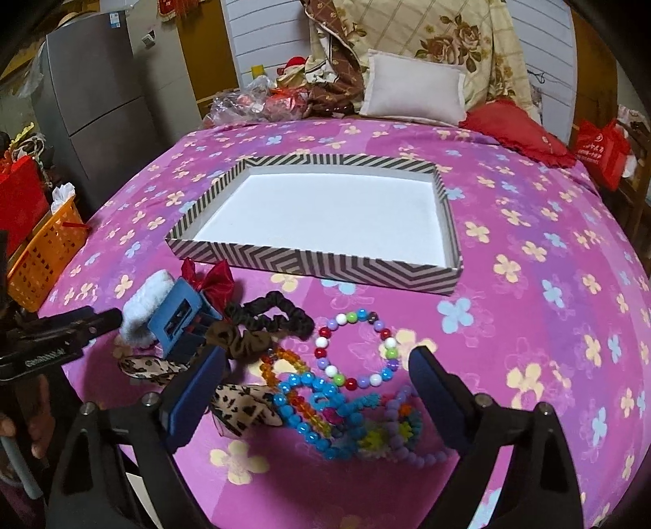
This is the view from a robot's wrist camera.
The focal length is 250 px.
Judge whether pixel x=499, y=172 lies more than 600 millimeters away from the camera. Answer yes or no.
no
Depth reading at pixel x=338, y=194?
That's 342 millimeters.
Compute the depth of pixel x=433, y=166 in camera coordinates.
The depth is 322 millimeters.
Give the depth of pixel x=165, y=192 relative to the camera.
It's roughly 475 millimeters from the lens.
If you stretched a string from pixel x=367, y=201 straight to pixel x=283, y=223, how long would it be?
Close to 117 millimeters.
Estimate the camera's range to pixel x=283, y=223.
Maybe 314 millimeters.
